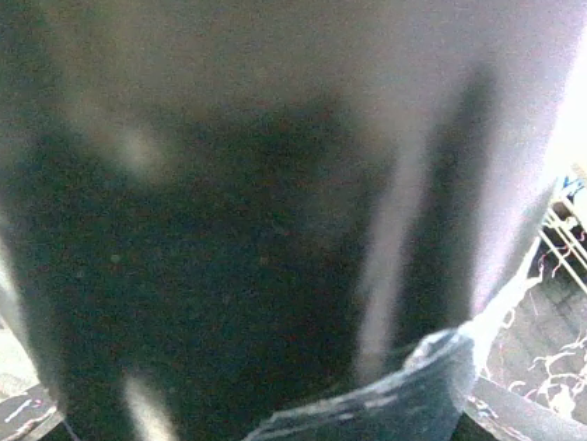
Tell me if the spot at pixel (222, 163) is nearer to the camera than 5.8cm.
yep
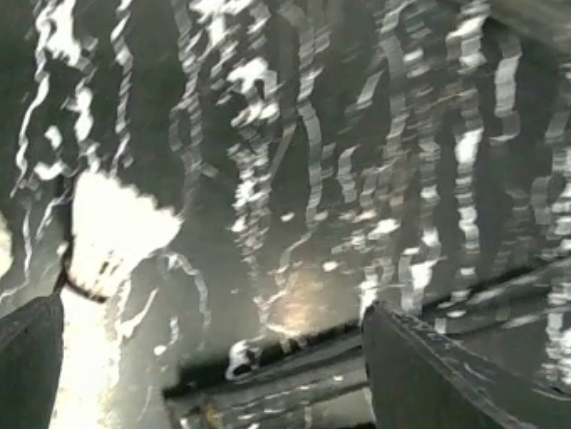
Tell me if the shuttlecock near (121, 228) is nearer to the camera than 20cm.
nope
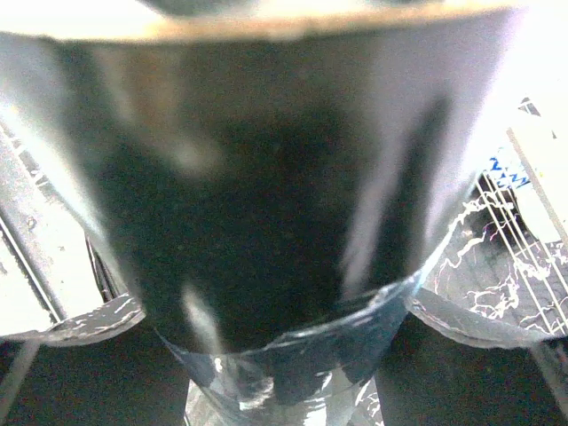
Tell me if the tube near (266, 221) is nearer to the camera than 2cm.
nope
